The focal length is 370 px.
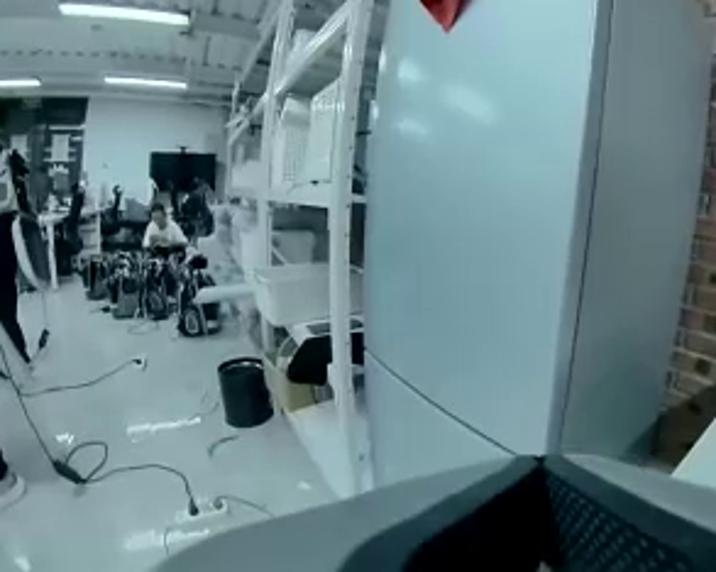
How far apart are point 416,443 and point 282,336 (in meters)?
1.177

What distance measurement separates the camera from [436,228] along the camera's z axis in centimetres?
55.8

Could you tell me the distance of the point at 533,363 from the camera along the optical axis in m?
0.404

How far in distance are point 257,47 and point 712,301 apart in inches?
103.10

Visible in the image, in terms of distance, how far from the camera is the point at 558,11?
1.043 feet

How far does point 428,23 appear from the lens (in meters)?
0.541

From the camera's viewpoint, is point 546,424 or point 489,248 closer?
point 546,424

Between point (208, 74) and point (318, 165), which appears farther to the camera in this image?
point (208, 74)

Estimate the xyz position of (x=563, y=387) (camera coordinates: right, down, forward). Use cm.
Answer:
(24.4, 13.4, 40.3)

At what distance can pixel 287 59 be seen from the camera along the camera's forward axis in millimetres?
1471

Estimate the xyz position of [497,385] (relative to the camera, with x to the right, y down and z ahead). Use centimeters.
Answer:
(17.8, 13.8, 46.7)

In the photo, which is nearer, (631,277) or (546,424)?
(546,424)

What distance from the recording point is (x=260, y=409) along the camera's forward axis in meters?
1.753

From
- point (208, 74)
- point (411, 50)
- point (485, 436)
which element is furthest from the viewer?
point (208, 74)

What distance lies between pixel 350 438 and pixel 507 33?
0.900 meters

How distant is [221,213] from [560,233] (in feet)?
9.873

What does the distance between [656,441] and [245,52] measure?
5.554m

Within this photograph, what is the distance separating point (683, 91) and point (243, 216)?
76.06 inches

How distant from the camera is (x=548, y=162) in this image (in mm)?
357

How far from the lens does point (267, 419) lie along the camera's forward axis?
70.23 inches

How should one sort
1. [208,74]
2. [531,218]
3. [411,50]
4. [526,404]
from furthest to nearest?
1. [208,74]
2. [411,50]
3. [526,404]
4. [531,218]

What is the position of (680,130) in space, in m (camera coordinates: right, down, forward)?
(0.530, -0.282, 0.433)

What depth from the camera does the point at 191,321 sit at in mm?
2815
